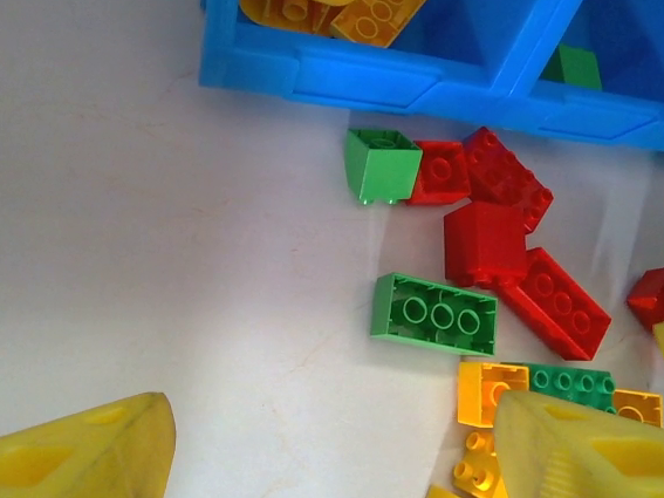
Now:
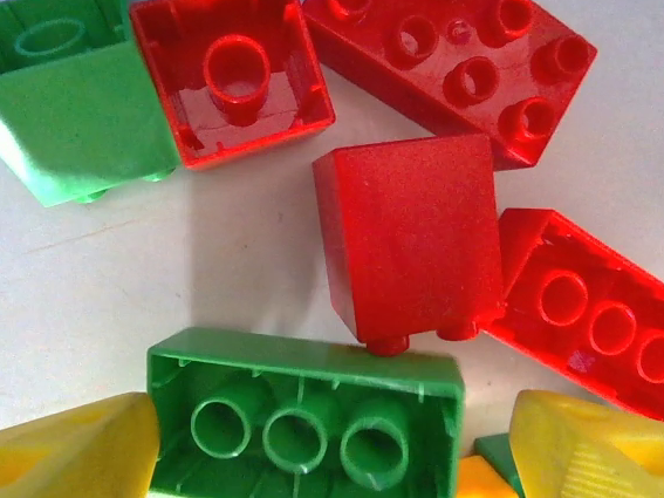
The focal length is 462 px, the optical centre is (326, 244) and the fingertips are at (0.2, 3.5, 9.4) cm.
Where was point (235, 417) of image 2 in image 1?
[420, 306]
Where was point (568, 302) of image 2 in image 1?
[546, 287]
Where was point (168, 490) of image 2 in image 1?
[395, 334]
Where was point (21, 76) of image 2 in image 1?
[382, 152]
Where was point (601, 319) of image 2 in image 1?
[558, 298]
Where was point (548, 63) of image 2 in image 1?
[538, 196]
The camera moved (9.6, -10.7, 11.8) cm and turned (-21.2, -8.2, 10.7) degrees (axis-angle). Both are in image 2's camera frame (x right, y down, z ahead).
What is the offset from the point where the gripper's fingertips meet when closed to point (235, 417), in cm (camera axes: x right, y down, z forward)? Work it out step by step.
Same point in image 1: (420, 306)
Lens distortion: small
With the camera's turn undone = (420, 306) rotated by (21.2, 8.2, -10.7) degrees = (489, 105)
Disparity in y = 105 - 417 = -312 px
Pixels from centre = 105 - 244 = -139 px
Depth = (focal length * move down - pixels from centre * move ahead) / disparity = (462 * (-10.7) - (-139) * 11.8) / (-312) = (-4943.4 - (-1640.2)) / (-312) = -3303.2 / (-312) = 10.6 cm
Right of the camera = (x - centre x) * depth / focal length = (235 - 326) * 10.6 / 462 = -2.1 cm
Down from the camera = (y - centre y) * depth / focal length = (417 - 244) * 10.6 / 462 = 4.0 cm
Offset = (right, down, depth) - fingertips = (-2.1, 4.0, 10.6) - (0.2, 3.5, 9.4) = (-2.3, 0.5, 1.2) cm
Is that point where the fingertips would close? maybe
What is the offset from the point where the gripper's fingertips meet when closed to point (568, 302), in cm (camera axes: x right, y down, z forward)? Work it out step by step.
Same point in image 1: (546, 287)
Lens distortion: small
With the camera's turn undone = (546, 287) rotated by (21.2, 8.2, -10.7) degrees = (637, 53)
Disparity in y = 53 - 302 = -249 px
Pixels from centre = 53 - 244 = -191 px
Depth = (focal length * move down - pixels from centre * move ahead) / disparity = (462 * (-10.7) - (-191) * 11.8) / (-249) = (-4943.4 - (-2253.8)) / (-249) = -2689.6 / (-249) = 10.8 cm
Right of the camera = (x - centre x) * depth / focal length = (568 - 326) * 10.8 / 462 = 5.7 cm
Down from the camera = (y - centre y) * depth / focal length = (302 - 244) * 10.8 / 462 = 1.4 cm
Offset = (right, down, depth) - fingertips = (5.7, 1.4, 10.8) - (0.2, 3.5, 9.4) = (5.5, -2.1, 1.4) cm
Is that point where the fingertips would close? no
